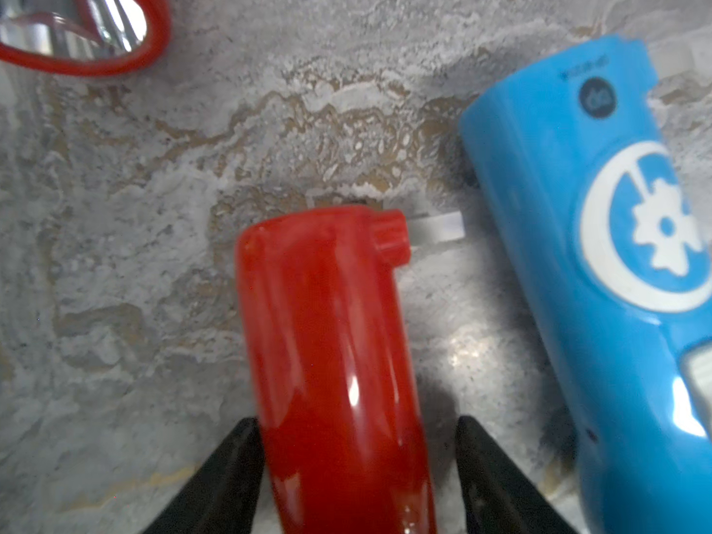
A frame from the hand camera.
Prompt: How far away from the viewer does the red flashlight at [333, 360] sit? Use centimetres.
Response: About 6.8 cm.

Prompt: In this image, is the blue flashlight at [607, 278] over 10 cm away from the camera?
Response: No.

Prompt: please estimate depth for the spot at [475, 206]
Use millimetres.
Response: About 94 mm.

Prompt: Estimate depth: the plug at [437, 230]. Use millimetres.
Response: About 94 mm.

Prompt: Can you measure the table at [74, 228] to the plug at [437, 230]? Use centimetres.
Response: About 10.4 cm.

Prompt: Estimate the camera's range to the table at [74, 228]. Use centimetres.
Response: About 9.3 cm.

